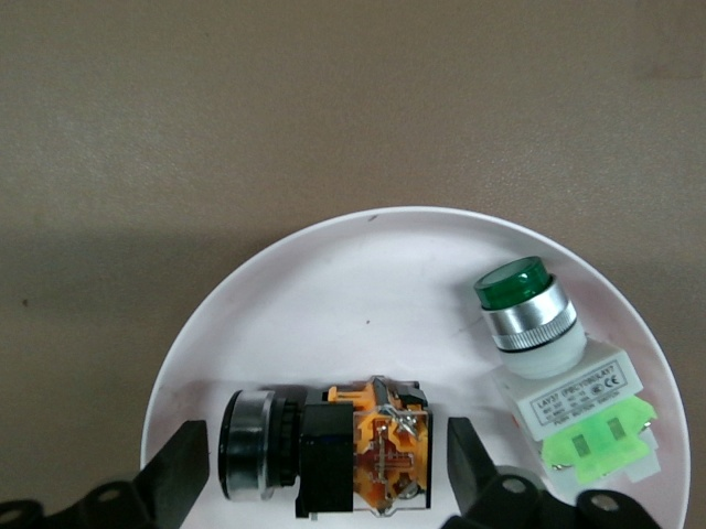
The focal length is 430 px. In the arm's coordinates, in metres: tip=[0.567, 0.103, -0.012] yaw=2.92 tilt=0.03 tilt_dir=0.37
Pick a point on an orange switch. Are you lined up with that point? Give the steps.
Orange switch: pixel (365, 453)
Spot straight below the gripper: (329, 430)
Gap right in the image ≈ 0.015 m
Gap up in the image ≈ 0.006 m (measured parallel to the ground, though from here the point appears below the landing spot)
Image right, in the arm's axes = (cos(yaw), sin(yaw)) = (cos(2.92), sin(2.92)) = (-0.976, 0.220)
Image up, in the arm's axes = (-sin(yaw), cos(yaw)) = (-0.220, -0.976)
Move = gap right · image right + gap up · image up = 0.015 · (-0.976, 0.220) + 0.006 · (-0.220, -0.976) = (-0.016, -0.003) m
Goal = tip + move = (0.567, 0.103) + (-0.016, -0.003) = (0.551, 0.100) m
Distance to move = √((-0.016)² + (-0.003)²) = 0.016 m
Lined up (within 0.02 m)? 0.016 < 0.02, so yes
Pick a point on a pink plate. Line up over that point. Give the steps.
Pink plate: pixel (365, 277)
Spot straight below the gripper: (329, 430)
Gap right in the image ≈ 0.015 m
Gap up in the image ≈ 0.060 m
Image right, in the arm's axes = (cos(yaw), sin(yaw)) = (cos(2.92), sin(2.92)) = (-0.976, 0.220)
Image up, in the arm's axes = (-sin(yaw), cos(yaw)) = (-0.220, -0.976)
Move = gap right · image right + gap up · image up = 0.015 · (-0.976, 0.220) + 0.060 · (-0.220, -0.976) = (-0.028, -0.055) m
Goal = tip + move = (0.567, 0.103) + (-0.028, -0.055) = (0.539, 0.048) m
Distance to move = √((-0.028)² + (-0.055)²) = 0.062 m
Lined up before moving (within 0.02 m)? 0.062 ≥ 0.02, so no
